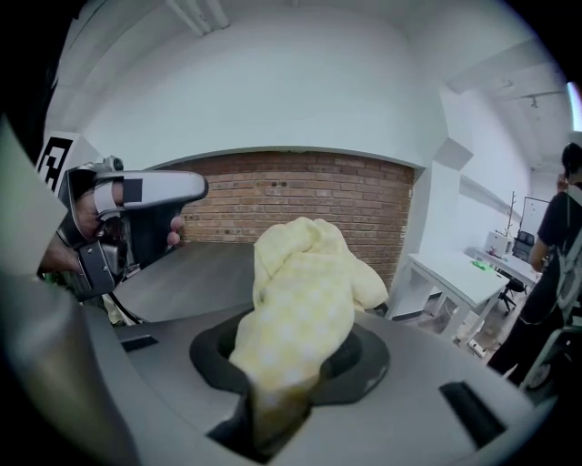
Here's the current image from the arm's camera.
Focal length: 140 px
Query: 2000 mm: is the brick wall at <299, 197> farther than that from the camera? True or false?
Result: false
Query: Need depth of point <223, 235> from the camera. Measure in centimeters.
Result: That's 101.9 cm.
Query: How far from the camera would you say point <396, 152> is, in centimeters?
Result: 69.0 cm, roughly.
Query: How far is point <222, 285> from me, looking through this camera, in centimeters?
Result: Around 53.6 cm.
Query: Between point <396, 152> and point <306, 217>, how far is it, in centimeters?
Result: Around 76.0 cm, point to point.
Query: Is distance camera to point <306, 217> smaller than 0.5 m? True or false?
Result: false
